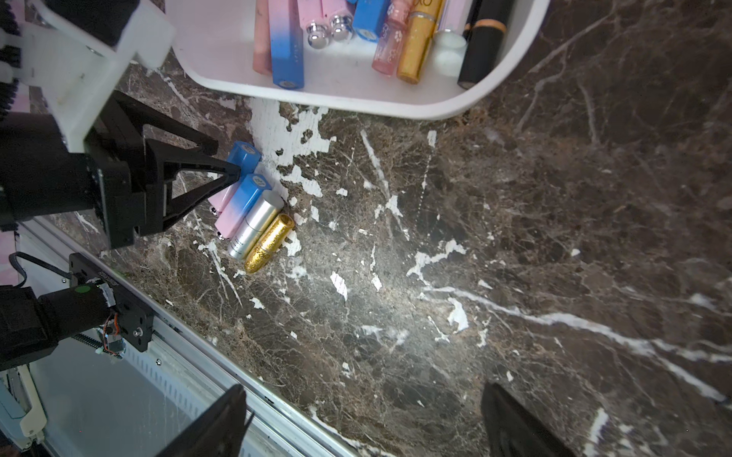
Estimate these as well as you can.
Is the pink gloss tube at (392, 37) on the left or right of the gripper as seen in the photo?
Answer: right
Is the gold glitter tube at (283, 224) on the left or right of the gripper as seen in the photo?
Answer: left
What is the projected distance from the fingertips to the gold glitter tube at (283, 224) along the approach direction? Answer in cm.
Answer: about 15.4 centimetres
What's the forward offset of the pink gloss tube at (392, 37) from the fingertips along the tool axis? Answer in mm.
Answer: about 155 millimetres
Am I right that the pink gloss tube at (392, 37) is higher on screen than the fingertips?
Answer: yes
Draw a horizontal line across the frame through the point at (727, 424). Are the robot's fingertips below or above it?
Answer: above
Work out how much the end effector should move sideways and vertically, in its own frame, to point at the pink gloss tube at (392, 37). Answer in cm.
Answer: right 1.9 centimetres, up 12.0 centimetres
